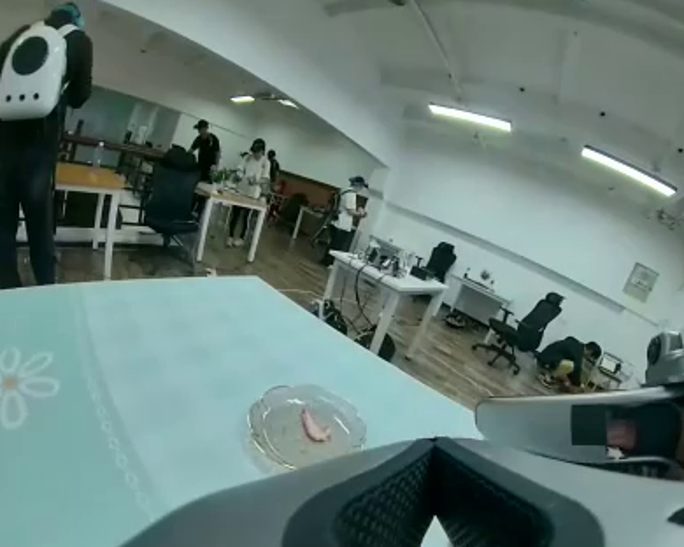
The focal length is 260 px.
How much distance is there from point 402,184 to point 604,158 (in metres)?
3.392

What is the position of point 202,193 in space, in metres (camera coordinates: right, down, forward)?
(-1.416, -0.811, 2.697)

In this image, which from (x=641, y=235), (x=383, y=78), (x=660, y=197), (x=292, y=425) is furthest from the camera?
(x=383, y=78)

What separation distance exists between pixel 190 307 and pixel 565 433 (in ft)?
2.117

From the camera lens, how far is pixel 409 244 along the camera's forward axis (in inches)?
188.04

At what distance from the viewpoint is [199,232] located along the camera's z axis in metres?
2.772

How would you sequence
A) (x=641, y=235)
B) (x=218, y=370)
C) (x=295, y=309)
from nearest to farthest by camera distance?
(x=218, y=370)
(x=295, y=309)
(x=641, y=235)

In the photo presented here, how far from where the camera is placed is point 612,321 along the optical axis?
255.9 centimetres

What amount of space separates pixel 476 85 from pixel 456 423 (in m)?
4.106

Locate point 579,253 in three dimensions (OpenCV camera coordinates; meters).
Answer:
(3.486, -0.452, 2.964)

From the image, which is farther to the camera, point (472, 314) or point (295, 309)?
point (472, 314)

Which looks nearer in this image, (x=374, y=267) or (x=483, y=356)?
(x=374, y=267)

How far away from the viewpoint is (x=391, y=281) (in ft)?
5.019

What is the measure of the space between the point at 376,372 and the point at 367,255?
1240 mm

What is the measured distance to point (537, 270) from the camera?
336.2cm

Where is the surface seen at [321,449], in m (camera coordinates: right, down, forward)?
(-0.038, 0.227, 0.309)

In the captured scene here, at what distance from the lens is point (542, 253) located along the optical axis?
3.323 meters

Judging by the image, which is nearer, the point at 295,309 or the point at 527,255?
the point at 295,309

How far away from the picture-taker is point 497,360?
8.830 ft

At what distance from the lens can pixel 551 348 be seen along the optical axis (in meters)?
2.551

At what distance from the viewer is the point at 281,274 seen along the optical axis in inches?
132.64

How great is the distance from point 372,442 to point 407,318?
3.037m

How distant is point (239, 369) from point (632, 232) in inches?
193.23
